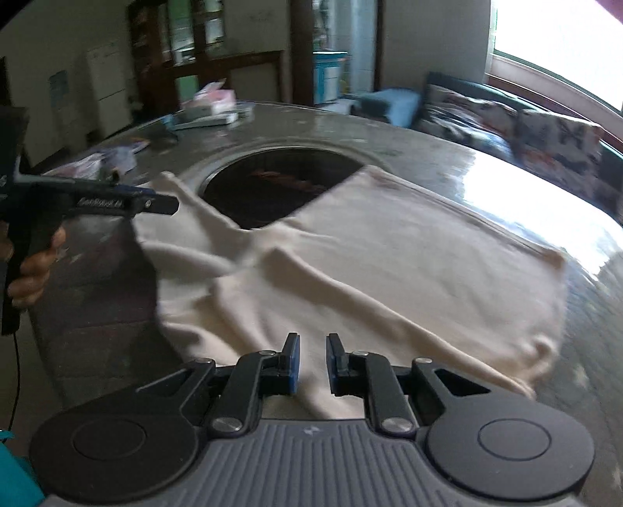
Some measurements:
Which one is more in the foreground, the pink box located at [214, 103] or the cream garment located at [389, 265]? Tell me briefly.
The cream garment is closer.
Need depth of the surface at [180, 174] from the camera. Tell me briefly.
406 millimetres from the camera.
Give the depth of the glossy round table located at [428, 156] relative to the camera. Tell me briefly.
Roughly 443 millimetres.
Work out how far the surface at [485, 232] is from the camera's viewpoint. Tell me briefly.
Roughly 287 millimetres.
Find the depth of the surface at [434, 286]. Tell me briefly.
The camera is 227 millimetres from the surface at [434, 286].
Kindly provide the distance between the glossy round table located at [428, 156] and the cream garment located at [389, 265]. Tell me briefly.
Just about 306 millimetres.
Ranking the surface at [178, 95] and the surface at [150, 236] by distance from the camera, which comes out farther? Tell me briefly.
It's the surface at [178, 95].
